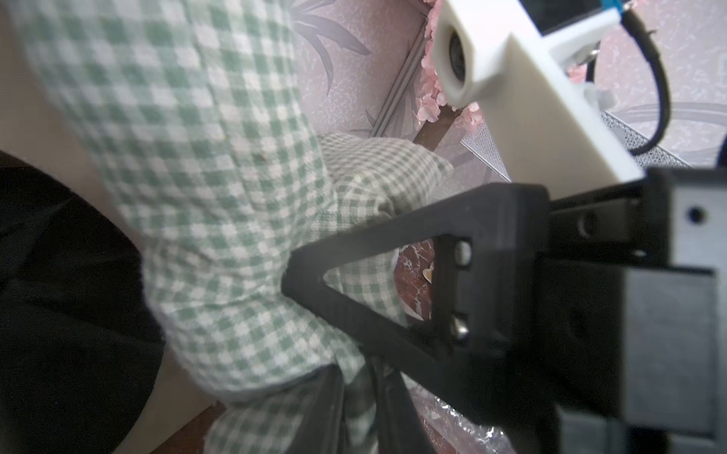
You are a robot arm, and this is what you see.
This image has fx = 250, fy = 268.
Compared with the point at (326, 19), is the point at (381, 422) closer to the camera? True or false? Answer: true
I'd like the distance from the camera to the point at (244, 326). Answer: 0.084 m
Give me the depth of the point at (382, 100). Answer: 0.775 m
Report the depth value at the point at (280, 128). Answer: 0.076 m
Compute the depth of the point at (655, 116) in camera coordinates. Answer: 0.475 m
